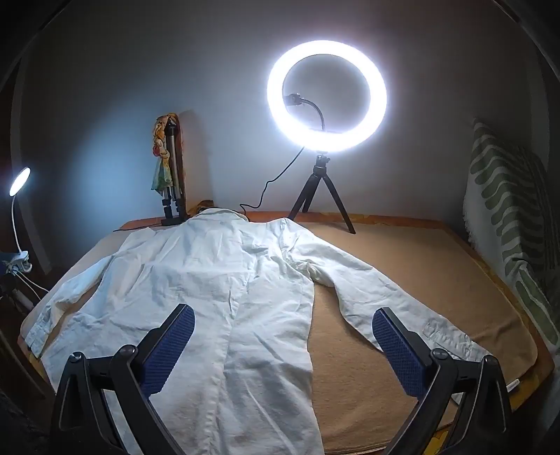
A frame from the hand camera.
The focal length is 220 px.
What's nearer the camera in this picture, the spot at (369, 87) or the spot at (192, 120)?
The spot at (369, 87)
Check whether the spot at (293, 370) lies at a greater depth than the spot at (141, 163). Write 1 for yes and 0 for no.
0
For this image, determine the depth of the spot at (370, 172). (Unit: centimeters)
55.1 centimeters
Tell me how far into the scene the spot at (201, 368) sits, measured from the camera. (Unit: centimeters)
20.5 centimeters
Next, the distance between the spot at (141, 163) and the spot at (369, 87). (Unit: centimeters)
68.1 centimeters
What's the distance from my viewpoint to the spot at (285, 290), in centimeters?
32.5 centimeters
